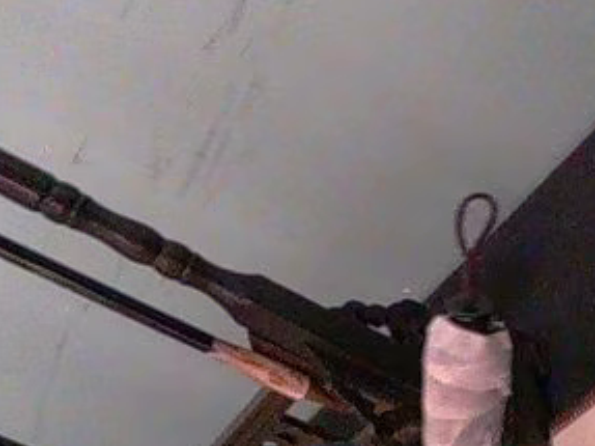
Let me know the depth of pixel (36, 324). (in centimeters) Format: JSON
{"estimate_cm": 58.6}
pixel (123, 220) vs pixel (444, 351), which is further away
Format: JSON
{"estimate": "pixel (123, 220)"}
what depth is pixel (46, 305) at
(in centimeters) Format: JSON
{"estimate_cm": 57.2}
I'd like the distance from the camera to pixel (274, 382). (in centimeters) Format: JSON
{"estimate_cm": 29.4}
Pick the farther one: pixel (210, 175) or pixel (61, 314). Format: JSON
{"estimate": "pixel (61, 314)"}
Report the point-to-point distance between pixel (444, 351) and pixel (123, 220). (in centimeters) Format: JSON
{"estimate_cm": 17.2}
So how far is pixel (210, 175) from pixel (274, 382) (centimeters)? Format: JSON
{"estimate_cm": 20.0}
